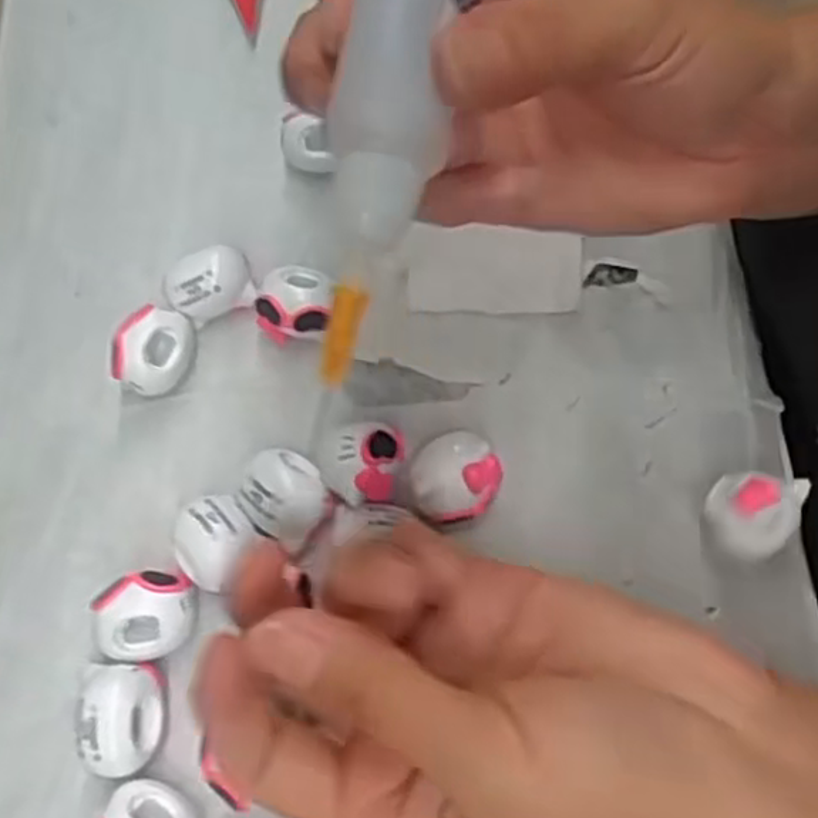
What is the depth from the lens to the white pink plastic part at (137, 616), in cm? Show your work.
Opposite edges: (92, 613), (196, 613)
Real size across the line of sight ≈ 2.7 cm
Size in pixels = 196 - 92 = 104 px
Focal length ≈ 940 px
Depth = focal length · real size / size in pixels = 940 · 2.7 / 104 = 24.4 cm
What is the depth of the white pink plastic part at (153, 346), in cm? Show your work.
Opposite edges: (151, 305), (151, 398)
Real size across the line of sight ≈ 2.7 cm
Size in pixels = 398 - 305 = 93 px
Depth = focal length · real size / size in pixels = 940 · 2.7 / 93 = 27.3 cm
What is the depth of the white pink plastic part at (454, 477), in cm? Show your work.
Opposite edges: (406, 477), (502, 477)
Real size across the line of sight ≈ 2.6 cm
Size in pixels = 502 - 406 = 96 px
Depth = focal length · real size / size in pixels = 940 · 2.6 / 96 = 25.5 cm
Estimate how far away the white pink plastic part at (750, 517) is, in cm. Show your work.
Opposite edges: (703, 515), (801, 515)
Real size across the line of sight ≈ 2.6 cm
Size in pixels = 801 - 703 = 98 px
Depth = focal length · real size / size in pixels = 940 · 2.6 / 98 = 24.9 cm
